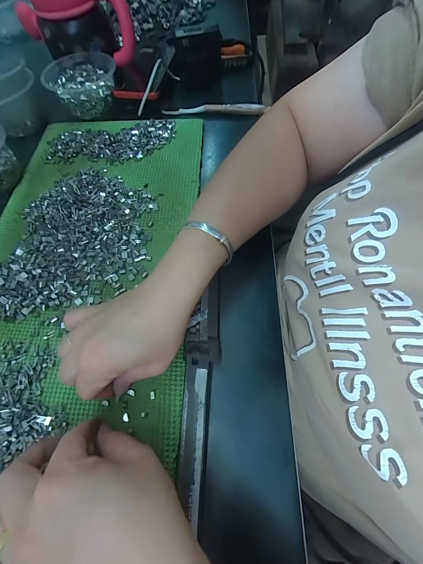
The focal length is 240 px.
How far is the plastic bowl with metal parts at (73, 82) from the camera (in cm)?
39.4
